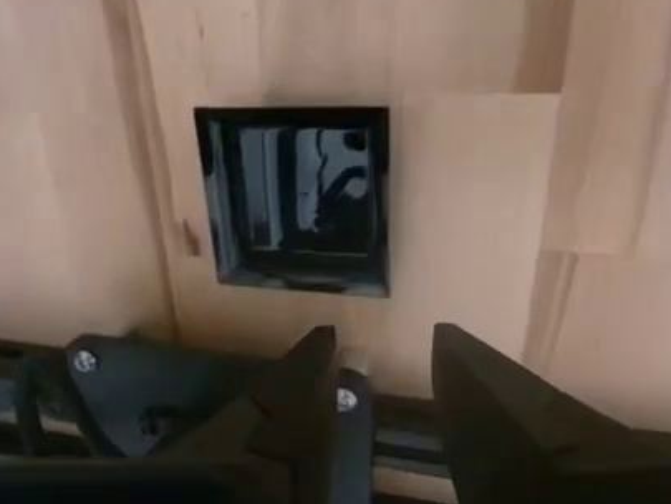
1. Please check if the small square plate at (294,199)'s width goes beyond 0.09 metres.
No.
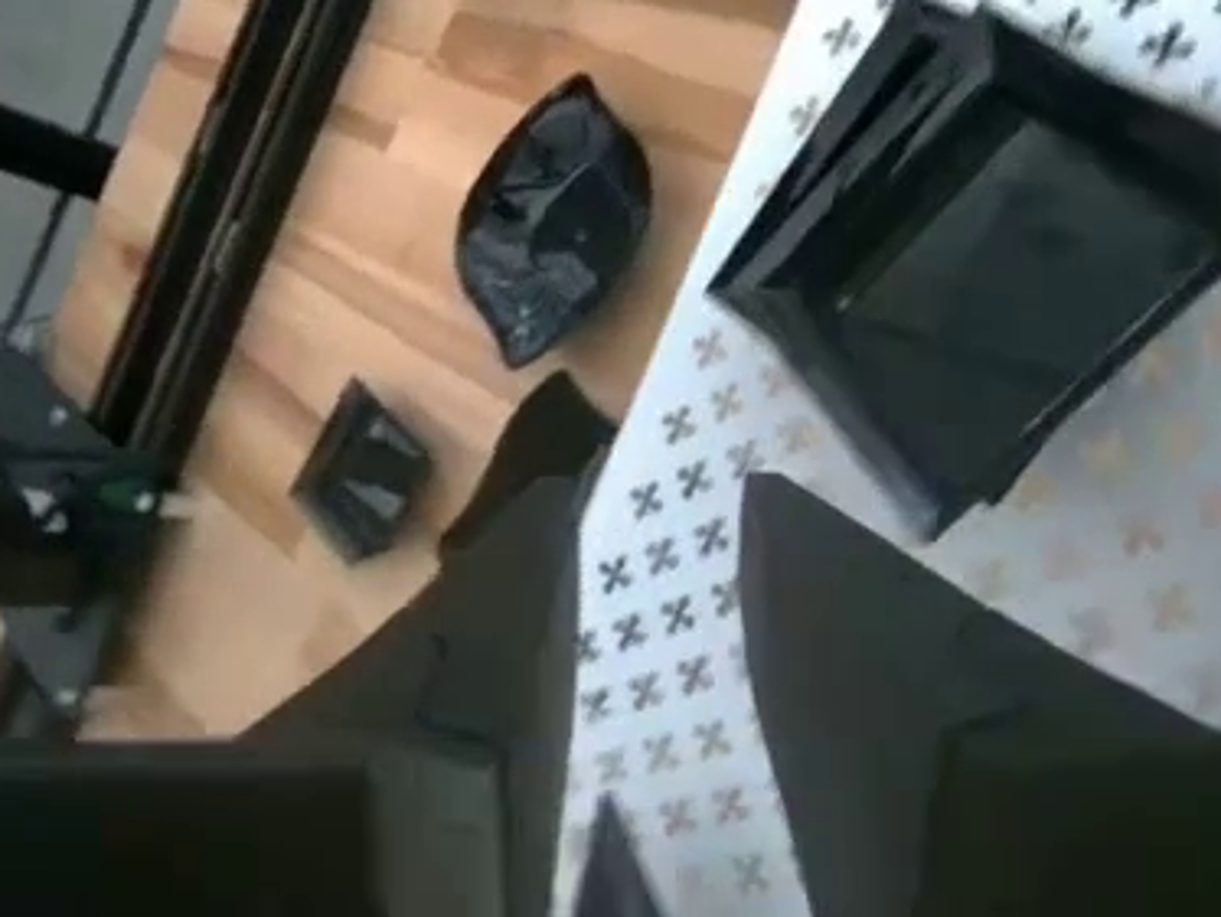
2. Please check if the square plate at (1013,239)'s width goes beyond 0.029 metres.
Yes.
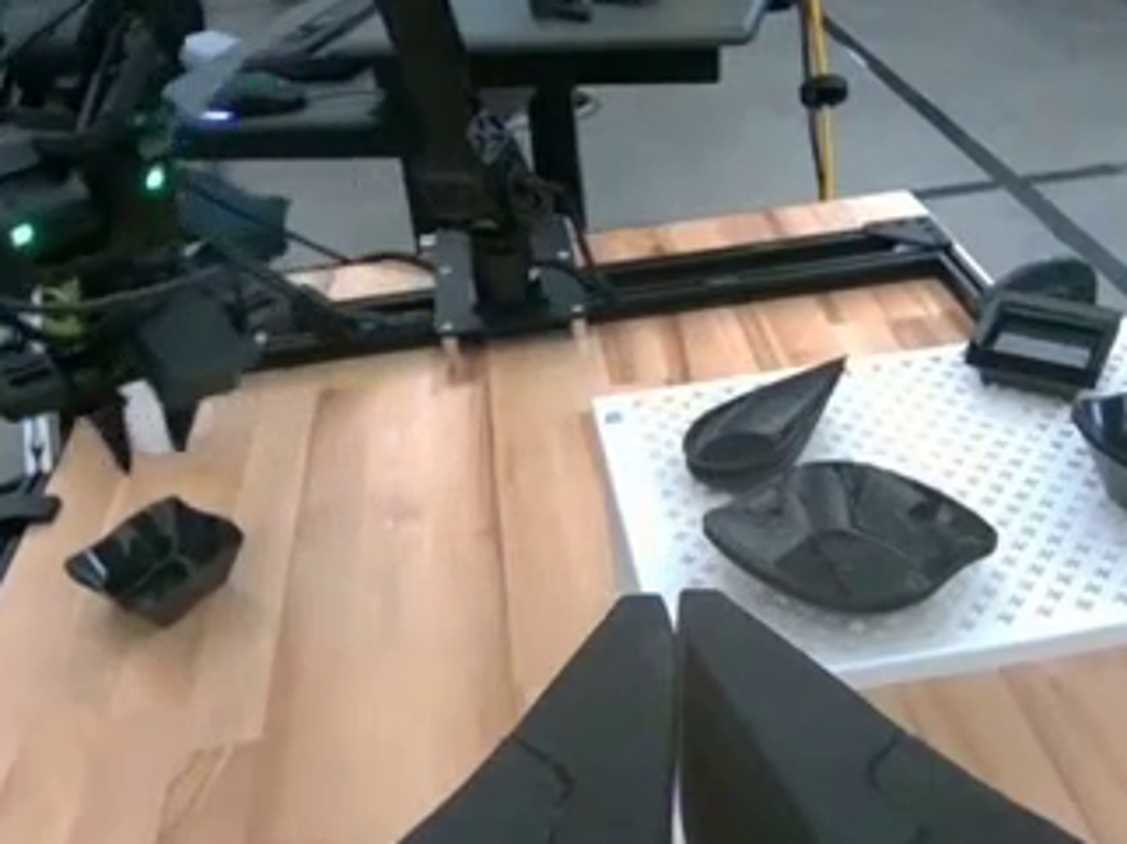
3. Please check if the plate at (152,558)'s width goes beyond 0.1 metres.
No.
